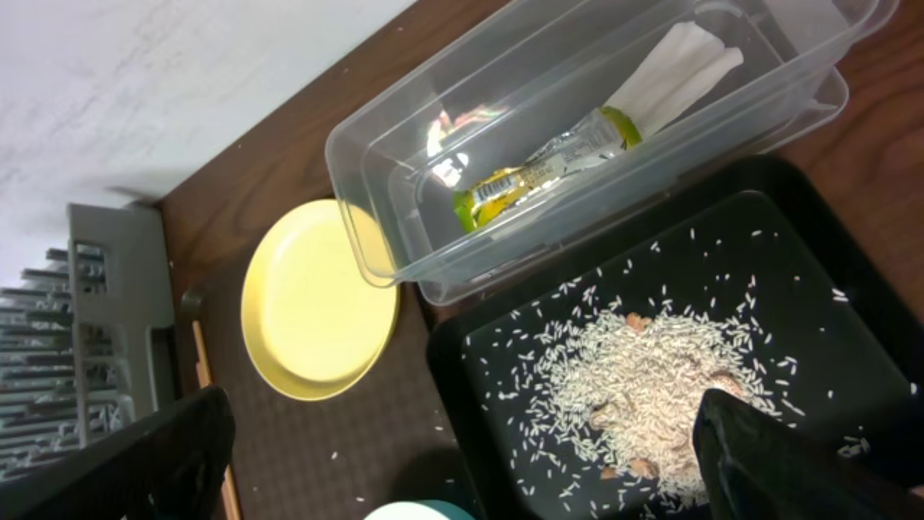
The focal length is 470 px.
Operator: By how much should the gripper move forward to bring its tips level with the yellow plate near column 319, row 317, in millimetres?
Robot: 312 mm
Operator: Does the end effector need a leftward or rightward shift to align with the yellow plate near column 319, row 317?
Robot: left
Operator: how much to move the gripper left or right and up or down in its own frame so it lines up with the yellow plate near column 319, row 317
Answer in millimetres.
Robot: 134 mm left, 166 mm down
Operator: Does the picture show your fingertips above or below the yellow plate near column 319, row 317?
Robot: below
